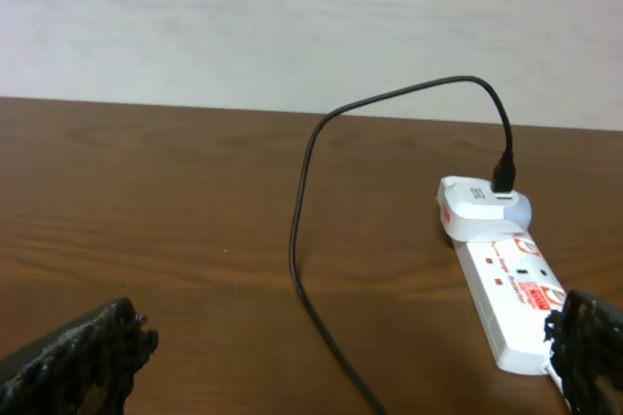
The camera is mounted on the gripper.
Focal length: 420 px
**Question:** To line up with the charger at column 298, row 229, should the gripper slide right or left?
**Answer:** Left

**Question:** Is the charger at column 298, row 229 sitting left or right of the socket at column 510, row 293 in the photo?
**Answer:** Left

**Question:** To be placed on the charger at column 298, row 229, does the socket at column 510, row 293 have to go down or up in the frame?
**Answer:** Up

